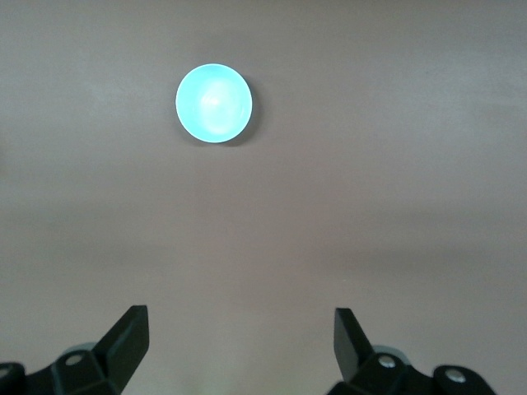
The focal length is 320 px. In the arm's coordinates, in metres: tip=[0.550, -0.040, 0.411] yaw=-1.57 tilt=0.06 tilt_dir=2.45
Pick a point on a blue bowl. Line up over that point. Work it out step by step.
Blue bowl: at (212, 96)
Spot straight below the gripper: (266, 194)
Error right in the picture ≈ -0.089 m
Error up in the picture ≈ 0.169 m
Picture right, in the arm's axes = (cos(yaw), sin(yaw)) = (cos(-1.57), sin(-1.57)) = (0.001, -1.000)
Picture up, in the arm's axes = (-sin(yaw), cos(yaw)) = (1.000, 0.001)
Move = error right × picture right + error up × picture up = -0.089 × (0.001, -1.000) + 0.169 × (1.000, 0.001) = (0.169, 0.089) m
Goal = tip + move = (0.550, -0.040) + (0.169, 0.089) = (0.719, 0.049) m
Distance to move = √(0.169² + 0.089²) = 0.191 m
Lined up already (within 0.02 m)? 0.191 ≥ 0.02, so no
